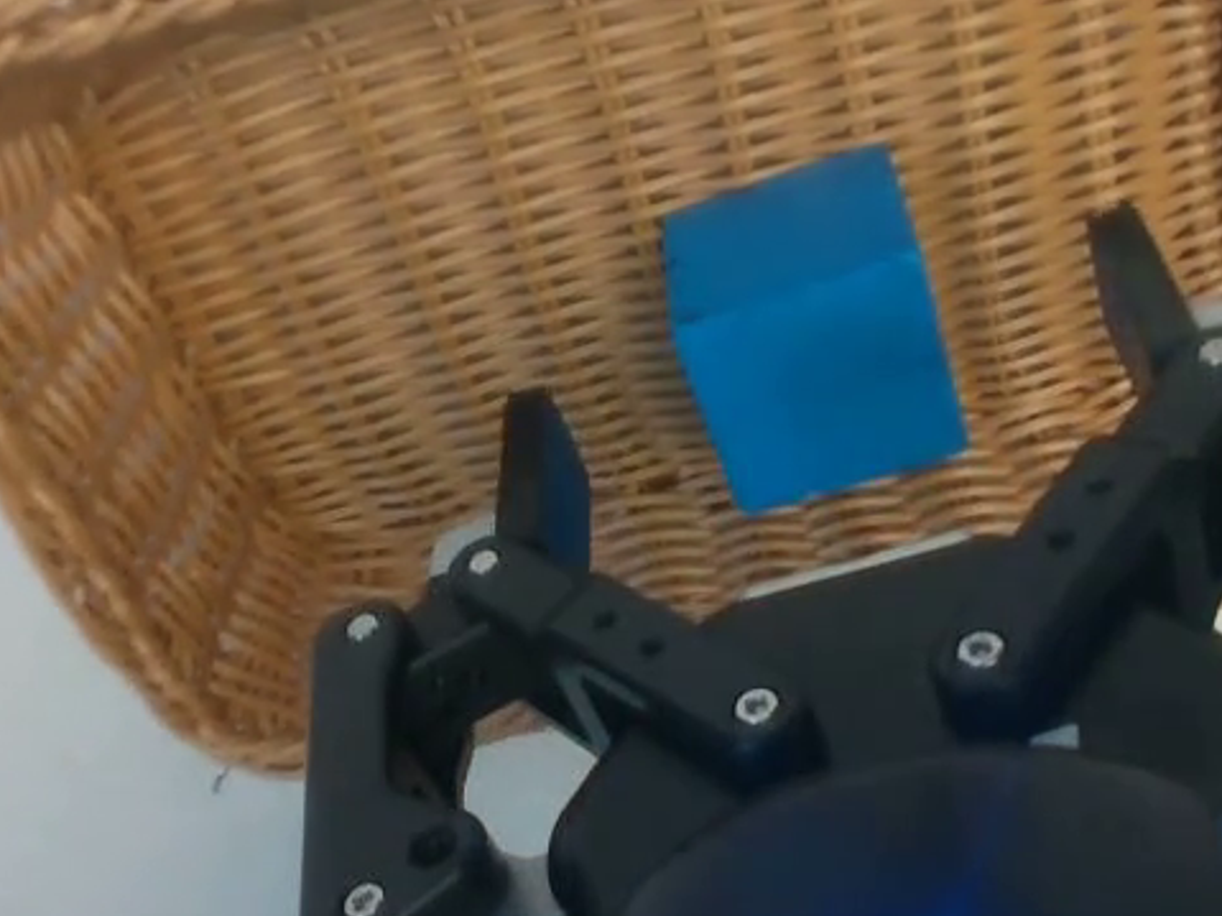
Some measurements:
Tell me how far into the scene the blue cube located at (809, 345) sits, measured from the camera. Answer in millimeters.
302
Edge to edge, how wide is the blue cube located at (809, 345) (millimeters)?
49
